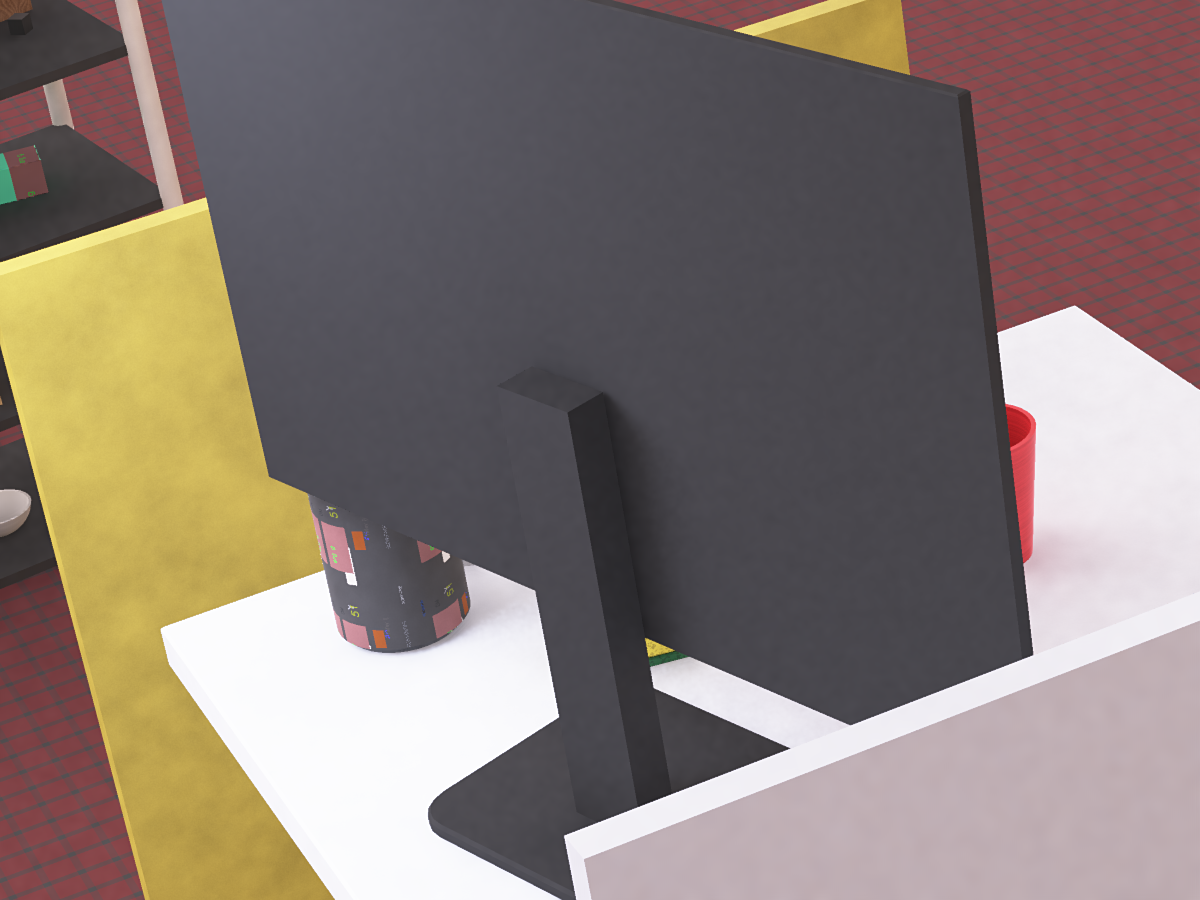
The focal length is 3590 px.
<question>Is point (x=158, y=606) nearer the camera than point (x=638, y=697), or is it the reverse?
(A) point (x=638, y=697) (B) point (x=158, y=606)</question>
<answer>(A)</answer>
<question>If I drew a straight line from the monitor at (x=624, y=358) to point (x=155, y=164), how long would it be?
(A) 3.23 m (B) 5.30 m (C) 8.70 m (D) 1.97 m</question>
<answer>(D)</answer>
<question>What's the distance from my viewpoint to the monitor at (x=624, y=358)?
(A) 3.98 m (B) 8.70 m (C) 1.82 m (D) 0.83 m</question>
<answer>(C)</answer>
